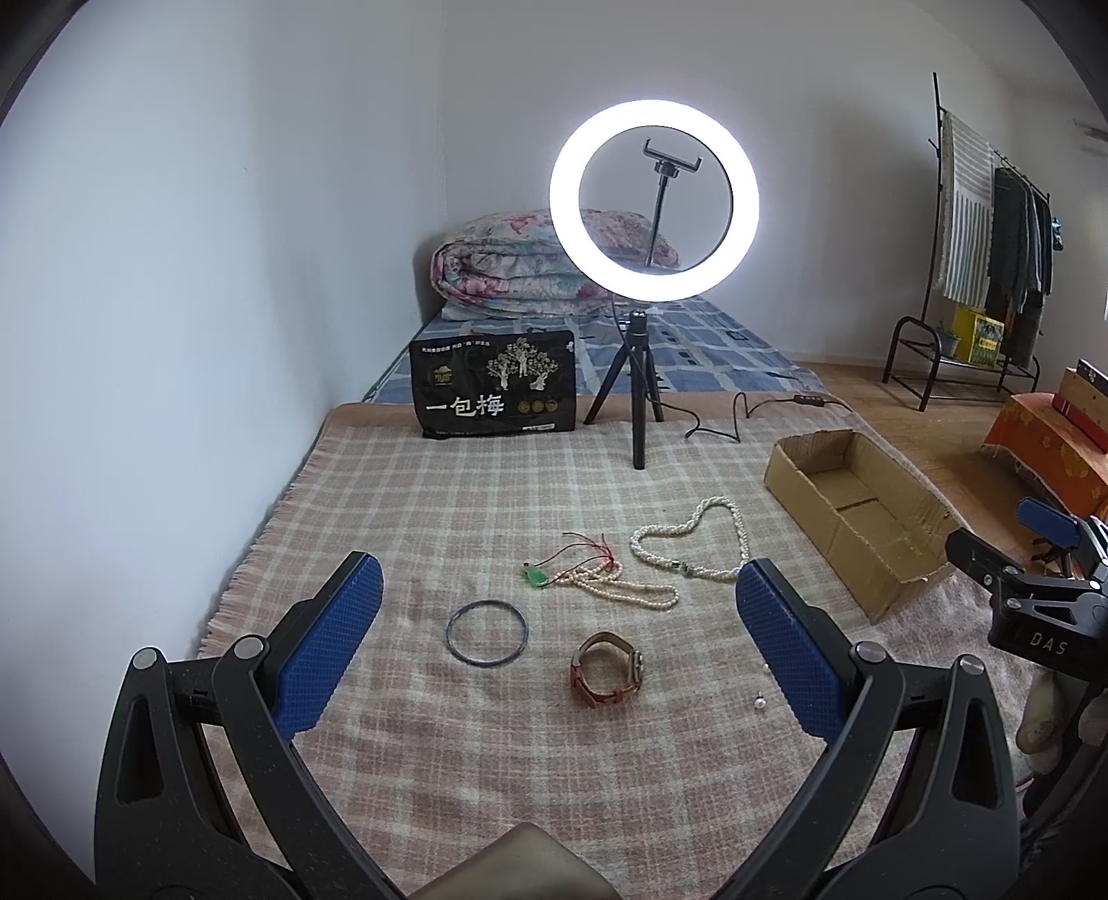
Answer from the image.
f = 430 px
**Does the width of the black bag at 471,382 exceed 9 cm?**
yes

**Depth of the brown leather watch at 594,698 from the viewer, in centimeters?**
27.9 cm

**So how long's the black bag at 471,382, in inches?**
9.3 in

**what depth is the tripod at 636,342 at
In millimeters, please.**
555 mm

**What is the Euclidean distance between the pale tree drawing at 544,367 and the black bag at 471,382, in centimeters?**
10.7 cm

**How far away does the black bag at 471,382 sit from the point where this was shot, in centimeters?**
59.8 cm

